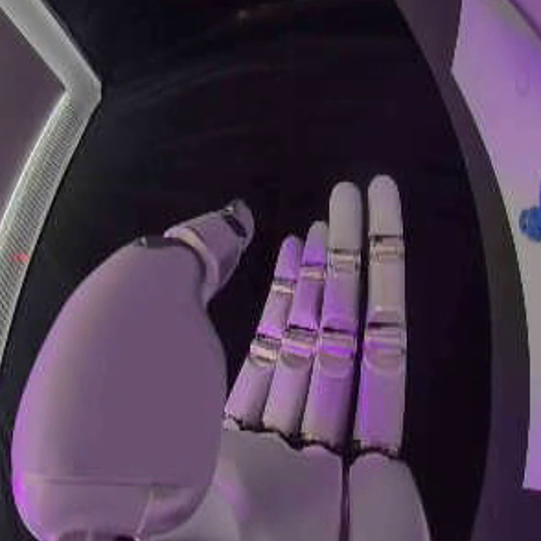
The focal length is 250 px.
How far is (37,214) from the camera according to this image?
0.934 metres

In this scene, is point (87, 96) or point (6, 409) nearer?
point (6, 409)

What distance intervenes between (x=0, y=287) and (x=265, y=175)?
1344mm

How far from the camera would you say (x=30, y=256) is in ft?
2.920

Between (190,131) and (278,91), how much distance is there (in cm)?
34.8

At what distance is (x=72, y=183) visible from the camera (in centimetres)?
99.1

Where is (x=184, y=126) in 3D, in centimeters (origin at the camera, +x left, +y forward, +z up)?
(31.6, 87.7, 46.1)

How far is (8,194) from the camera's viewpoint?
79.9 centimetres

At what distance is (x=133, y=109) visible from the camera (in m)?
1.054

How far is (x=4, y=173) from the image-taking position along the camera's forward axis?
30.07 inches

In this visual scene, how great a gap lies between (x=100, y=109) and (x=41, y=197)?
598 millimetres

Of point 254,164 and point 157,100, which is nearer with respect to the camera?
point 254,164

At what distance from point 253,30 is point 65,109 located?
3.920 ft

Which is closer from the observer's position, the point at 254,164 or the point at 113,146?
the point at 254,164

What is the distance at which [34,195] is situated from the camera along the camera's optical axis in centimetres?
91.9

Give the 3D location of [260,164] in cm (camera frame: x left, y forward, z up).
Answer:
(2.4, 72.2, 25.2)

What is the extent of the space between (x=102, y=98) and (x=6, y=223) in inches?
36.60

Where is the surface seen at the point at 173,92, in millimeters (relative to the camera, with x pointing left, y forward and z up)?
(417, 993, 675)

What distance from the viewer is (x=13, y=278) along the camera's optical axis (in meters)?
0.806

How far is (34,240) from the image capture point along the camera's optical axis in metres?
0.910

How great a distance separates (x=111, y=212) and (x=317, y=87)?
0.846 m
